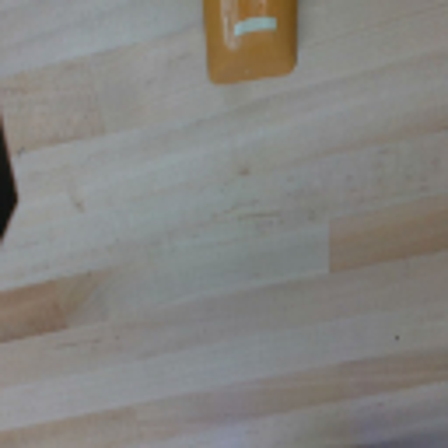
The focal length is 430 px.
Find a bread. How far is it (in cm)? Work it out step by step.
Position in the image: (250, 40)
Edge pixels: (208, 42), (295, 42)
Size in the image = 295 - 208 = 87 px
True size ≈ 4.5 cm
Distance from the camera = focal length × true size / size in the image = 430 × 4.5 / 87 = 22.2 cm
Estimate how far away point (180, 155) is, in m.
0.270
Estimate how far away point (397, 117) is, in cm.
26.4
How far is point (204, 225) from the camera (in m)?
0.293
